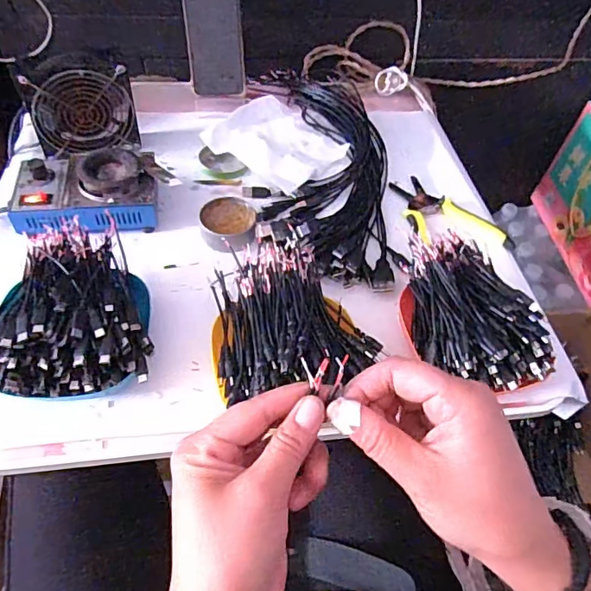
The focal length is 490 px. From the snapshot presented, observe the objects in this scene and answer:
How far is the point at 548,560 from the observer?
0.239 meters

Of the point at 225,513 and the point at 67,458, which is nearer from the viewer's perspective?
the point at 225,513

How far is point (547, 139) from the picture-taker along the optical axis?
3.301 feet

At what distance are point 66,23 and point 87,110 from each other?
0.194 meters

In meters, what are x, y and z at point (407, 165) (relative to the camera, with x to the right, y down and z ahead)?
(0.154, -0.179, 0.675)

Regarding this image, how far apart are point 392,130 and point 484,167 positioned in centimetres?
44.1

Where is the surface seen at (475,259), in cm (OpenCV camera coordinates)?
(18.5, -3.7, 50.4)

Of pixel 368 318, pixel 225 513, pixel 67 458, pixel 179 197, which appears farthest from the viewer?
pixel 179 197

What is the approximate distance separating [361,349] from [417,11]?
21.65 inches

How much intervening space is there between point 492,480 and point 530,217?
96.3cm

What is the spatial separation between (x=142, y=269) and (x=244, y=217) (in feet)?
0.422

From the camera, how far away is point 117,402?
1.434 ft

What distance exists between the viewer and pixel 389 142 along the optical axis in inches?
27.76

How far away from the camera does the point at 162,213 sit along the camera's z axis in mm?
589

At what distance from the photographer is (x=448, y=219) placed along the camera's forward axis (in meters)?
0.610

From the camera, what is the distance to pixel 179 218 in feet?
1.938

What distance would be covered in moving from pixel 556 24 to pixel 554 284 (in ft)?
1.463

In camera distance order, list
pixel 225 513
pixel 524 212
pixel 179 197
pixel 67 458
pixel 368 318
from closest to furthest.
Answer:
pixel 225 513 → pixel 67 458 → pixel 368 318 → pixel 179 197 → pixel 524 212

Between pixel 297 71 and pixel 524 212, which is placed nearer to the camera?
pixel 297 71

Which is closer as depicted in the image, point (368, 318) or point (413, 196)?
point (368, 318)

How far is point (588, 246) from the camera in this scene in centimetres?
91.5

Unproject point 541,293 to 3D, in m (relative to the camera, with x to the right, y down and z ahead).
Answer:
(0.471, -0.004, 0.942)

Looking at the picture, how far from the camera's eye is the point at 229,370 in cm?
42.6
